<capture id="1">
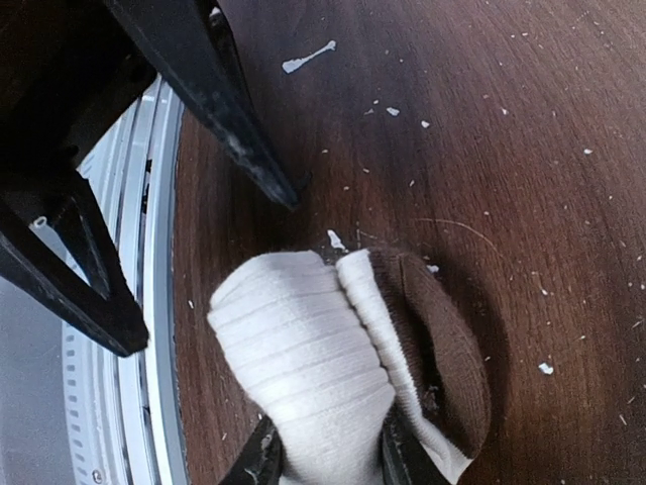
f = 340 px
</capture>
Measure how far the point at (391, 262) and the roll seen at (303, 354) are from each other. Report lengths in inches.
1.7 in

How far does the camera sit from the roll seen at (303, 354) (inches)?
3.0 in

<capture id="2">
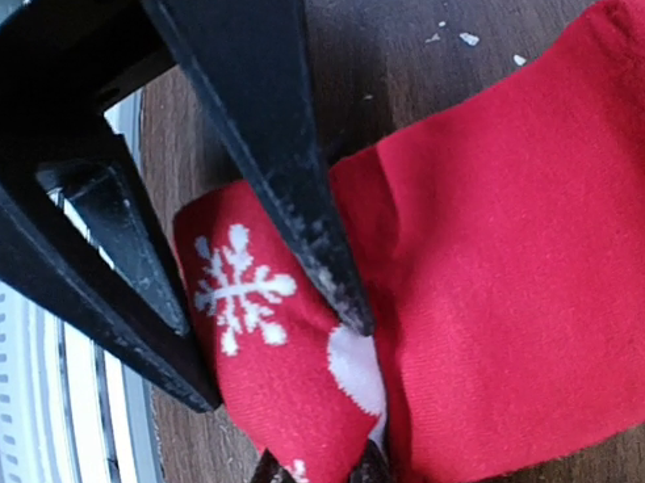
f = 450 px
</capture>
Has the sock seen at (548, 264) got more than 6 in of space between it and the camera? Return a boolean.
false

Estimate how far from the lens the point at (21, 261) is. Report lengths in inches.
2.4 in

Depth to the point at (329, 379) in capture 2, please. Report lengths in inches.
3.1 in

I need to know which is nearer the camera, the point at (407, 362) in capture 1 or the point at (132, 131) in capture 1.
the point at (407, 362) in capture 1

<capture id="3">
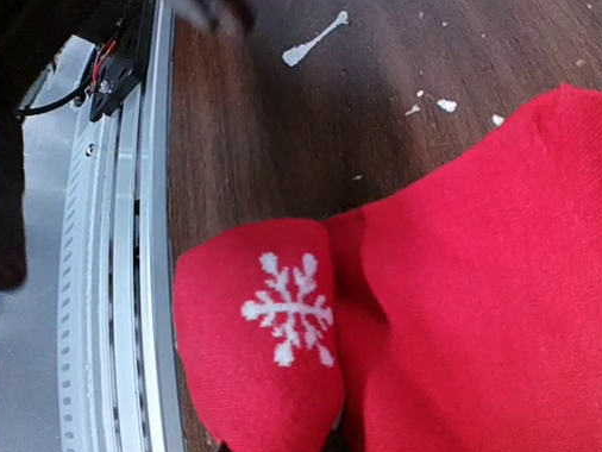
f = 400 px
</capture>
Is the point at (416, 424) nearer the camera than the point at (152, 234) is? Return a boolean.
true

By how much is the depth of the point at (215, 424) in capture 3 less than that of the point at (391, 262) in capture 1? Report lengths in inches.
1.2 in

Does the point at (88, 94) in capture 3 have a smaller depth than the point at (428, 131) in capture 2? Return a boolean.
false

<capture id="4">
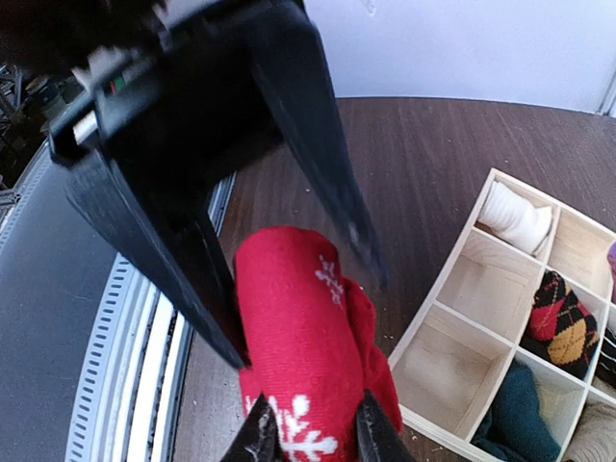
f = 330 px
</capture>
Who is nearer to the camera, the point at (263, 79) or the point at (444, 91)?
the point at (263, 79)

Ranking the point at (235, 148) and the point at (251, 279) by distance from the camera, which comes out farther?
the point at (235, 148)

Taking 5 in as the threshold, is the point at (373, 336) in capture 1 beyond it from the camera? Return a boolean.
false

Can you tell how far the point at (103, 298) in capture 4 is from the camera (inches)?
13.5 in

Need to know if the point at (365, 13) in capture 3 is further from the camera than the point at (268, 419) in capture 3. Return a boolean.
true

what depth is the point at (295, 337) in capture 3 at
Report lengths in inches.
3.0 in

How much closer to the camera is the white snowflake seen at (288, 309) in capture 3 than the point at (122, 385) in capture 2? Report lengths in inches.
2.6 in

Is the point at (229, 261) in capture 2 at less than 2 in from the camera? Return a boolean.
false

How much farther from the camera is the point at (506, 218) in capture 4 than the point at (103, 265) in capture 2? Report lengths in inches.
8.7 in

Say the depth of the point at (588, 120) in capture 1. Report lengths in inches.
3.7 in

